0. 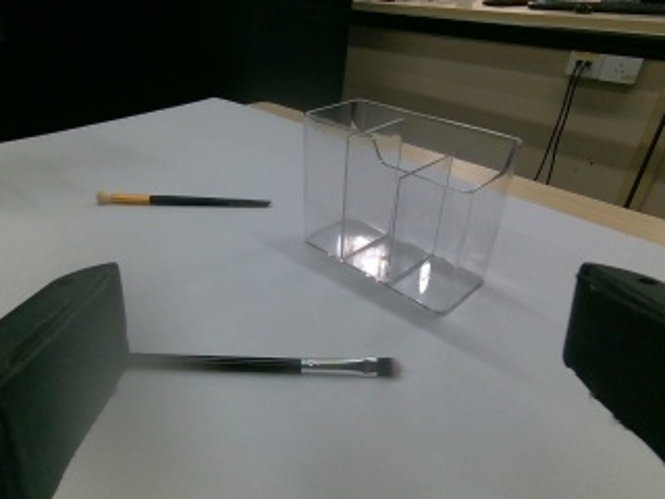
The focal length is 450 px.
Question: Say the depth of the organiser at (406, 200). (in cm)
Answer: 26.5 cm

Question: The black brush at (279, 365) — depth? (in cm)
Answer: 23.9 cm

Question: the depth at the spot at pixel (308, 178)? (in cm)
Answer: 32.3 cm

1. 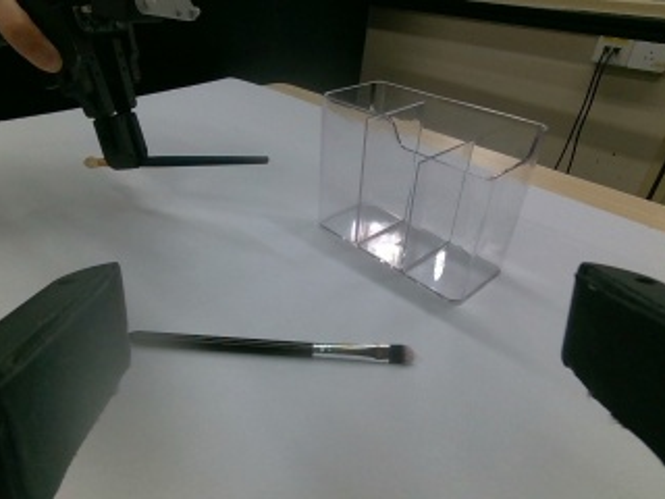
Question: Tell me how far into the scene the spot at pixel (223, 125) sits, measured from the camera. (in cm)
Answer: 52.5 cm

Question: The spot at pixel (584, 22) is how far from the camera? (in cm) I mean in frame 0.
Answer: 121.0 cm

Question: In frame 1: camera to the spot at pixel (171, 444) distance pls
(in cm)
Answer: 19.3 cm

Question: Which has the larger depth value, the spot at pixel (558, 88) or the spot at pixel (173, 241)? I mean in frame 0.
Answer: The spot at pixel (558, 88)

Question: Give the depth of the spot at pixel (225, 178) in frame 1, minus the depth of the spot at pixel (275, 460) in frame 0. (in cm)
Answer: 21.7 cm

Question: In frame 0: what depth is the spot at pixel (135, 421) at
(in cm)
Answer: 21.0 cm

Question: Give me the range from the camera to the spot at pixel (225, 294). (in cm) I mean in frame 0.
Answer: 29.5 cm

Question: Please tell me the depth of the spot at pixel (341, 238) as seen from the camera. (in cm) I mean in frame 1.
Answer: 33.7 cm

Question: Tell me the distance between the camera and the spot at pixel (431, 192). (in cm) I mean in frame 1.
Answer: 25.9 cm

